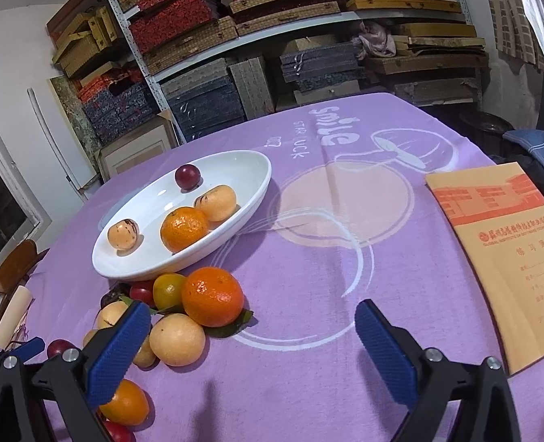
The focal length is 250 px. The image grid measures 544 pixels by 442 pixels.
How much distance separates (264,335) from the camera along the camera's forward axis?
0.545ft

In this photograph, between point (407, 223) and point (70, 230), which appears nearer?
point (407, 223)

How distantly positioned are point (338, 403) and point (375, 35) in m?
1.522

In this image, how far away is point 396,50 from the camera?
987mm

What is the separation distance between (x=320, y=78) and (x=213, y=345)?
1.297m

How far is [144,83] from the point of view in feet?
3.918

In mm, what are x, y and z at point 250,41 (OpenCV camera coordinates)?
(-86, -907, 1012)

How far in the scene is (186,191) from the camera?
379 mm

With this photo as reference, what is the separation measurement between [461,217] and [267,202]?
0.216 metres

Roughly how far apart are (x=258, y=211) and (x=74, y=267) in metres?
0.349

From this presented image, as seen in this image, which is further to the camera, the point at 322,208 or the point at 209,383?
the point at 322,208

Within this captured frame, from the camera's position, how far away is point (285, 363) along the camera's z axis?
14.4 centimetres

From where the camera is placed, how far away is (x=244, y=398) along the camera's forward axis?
0.130 meters

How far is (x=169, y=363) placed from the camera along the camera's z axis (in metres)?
0.148

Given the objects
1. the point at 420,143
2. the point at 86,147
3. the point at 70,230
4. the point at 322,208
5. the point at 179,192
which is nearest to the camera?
the point at 322,208

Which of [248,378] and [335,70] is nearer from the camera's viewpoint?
[248,378]

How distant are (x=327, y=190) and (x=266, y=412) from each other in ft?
0.754

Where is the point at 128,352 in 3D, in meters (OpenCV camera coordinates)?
(-0.056, 0.052, 0.077)

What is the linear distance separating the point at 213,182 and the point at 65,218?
138.8 centimetres

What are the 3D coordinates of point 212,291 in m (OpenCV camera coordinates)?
(-0.041, 0.048, 0.163)

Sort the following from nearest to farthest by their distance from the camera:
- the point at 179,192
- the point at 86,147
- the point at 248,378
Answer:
the point at 248,378
the point at 179,192
the point at 86,147

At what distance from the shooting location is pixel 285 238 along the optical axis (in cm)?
24.0

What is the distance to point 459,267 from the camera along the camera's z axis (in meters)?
0.153
